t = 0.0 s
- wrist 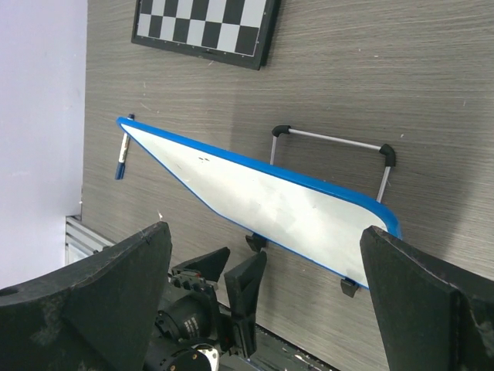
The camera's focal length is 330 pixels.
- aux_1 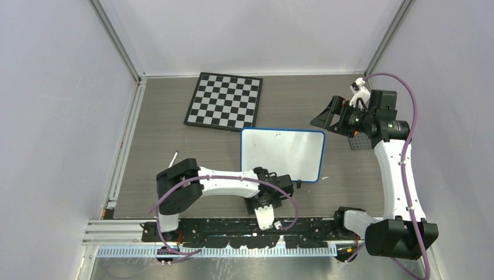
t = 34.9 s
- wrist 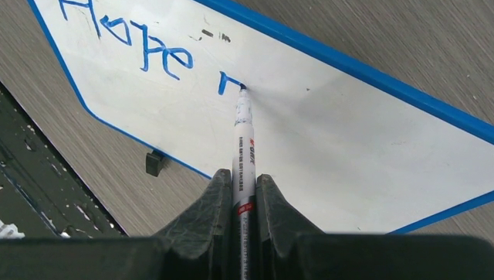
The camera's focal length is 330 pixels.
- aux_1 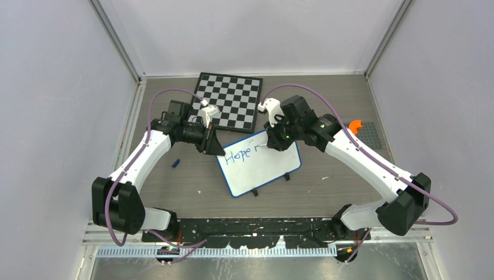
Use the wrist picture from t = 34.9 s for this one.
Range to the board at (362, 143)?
0.182 m
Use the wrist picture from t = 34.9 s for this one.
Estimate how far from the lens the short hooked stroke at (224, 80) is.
0.193 m
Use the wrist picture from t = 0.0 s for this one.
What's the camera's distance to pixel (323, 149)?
0.399 m
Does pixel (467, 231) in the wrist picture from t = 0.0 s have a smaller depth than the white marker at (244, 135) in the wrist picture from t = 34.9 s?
no
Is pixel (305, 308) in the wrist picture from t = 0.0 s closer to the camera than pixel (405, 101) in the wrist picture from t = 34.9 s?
no
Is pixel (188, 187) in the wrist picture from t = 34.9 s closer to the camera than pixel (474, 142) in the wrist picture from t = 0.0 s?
no
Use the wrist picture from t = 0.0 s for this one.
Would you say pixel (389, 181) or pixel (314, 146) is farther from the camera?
pixel (314, 146)
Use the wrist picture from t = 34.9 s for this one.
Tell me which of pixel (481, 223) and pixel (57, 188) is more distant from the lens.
pixel (57, 188)
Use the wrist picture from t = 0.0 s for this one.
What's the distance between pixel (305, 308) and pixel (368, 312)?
0.085 m
